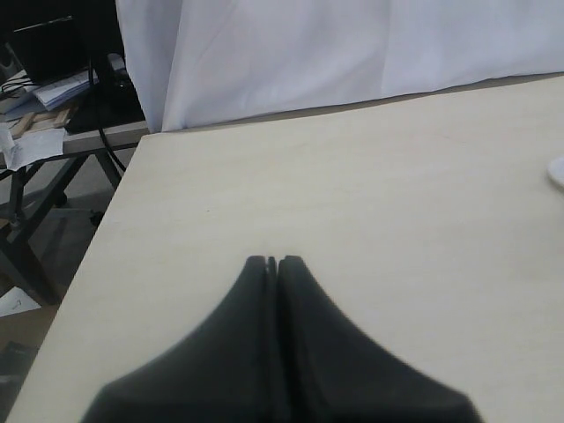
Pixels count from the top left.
### Judging by depth only, is the surface at (x=386, y=267) nearer to the viewer than the surface at (x=211, y=172)?
yes

### Judging by depth only, is the surface at (x=528, y=371) nearer to the viewer than the surface at (x=355, y=246)?
yes

### Judging by depth only, is the surface at (x=38, y=272) nearer to the viewer than the surface at (x=448, y=241)?
no

### Does the surface at (x=319, y=107) lie beyond 28 cm of the camera?
yes

